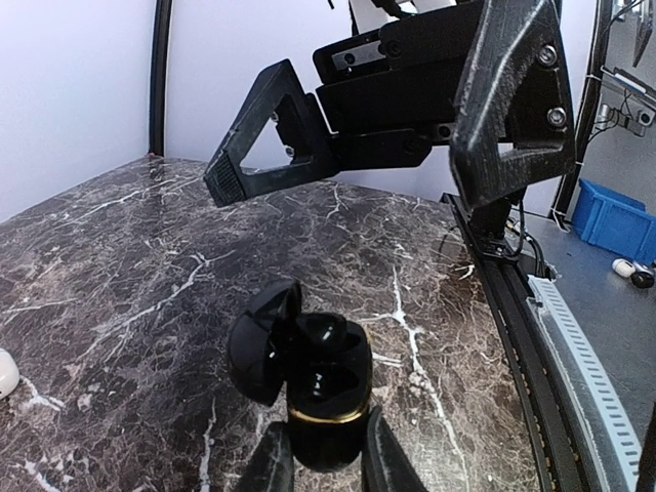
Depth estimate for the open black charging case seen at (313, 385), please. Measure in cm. approx. 8.5 centimeters
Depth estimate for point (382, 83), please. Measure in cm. approx. 15.1 centimeters
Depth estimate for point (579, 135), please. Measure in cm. approx. 61.2 centimeters
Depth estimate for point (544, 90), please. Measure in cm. approx. 9.3 centimeters
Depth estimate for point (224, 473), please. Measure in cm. approx. 17.8 centimeters
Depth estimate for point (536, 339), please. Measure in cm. approx. 32.7 centimeters
